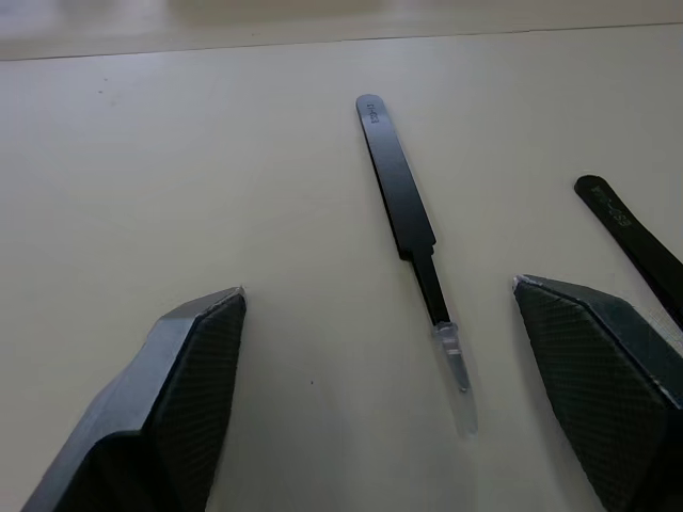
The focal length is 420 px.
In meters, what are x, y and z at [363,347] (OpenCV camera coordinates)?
(0.005, 0.021, 0.096)

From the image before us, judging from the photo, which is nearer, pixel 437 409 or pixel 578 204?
pixel 437 409

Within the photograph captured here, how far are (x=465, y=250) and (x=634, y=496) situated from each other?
2.43 inches

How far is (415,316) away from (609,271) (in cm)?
5.2

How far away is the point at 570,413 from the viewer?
0.262 feet

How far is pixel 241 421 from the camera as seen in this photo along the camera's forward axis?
86mm

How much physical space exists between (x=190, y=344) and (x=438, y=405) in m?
0.052

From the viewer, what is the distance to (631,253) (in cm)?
10.9

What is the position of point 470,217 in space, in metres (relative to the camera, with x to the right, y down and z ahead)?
(0.036, -0.011, 0.117)

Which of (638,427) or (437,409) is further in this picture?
(437,409)

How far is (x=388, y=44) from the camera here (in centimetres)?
17.1

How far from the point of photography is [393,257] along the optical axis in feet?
0.361

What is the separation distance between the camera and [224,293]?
96 millimetres

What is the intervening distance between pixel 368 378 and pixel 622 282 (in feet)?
0.225

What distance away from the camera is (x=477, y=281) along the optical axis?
10.5 centimetres

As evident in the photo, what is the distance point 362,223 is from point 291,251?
0.021m

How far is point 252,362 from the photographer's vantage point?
94 millimetres

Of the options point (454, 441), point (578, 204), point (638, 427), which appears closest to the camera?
point (638, 427)

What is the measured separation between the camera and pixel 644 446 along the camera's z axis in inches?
2.36

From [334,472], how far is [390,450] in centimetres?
1.2

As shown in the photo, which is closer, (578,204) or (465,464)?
(465,464)

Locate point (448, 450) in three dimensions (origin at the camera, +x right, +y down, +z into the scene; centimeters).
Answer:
(2.1, 3.9, 8.3)

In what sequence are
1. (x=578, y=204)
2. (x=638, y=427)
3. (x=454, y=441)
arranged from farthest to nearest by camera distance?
1. (x=578, y=204)
2. (x=454, y=441)
3. (x=638, y=427)
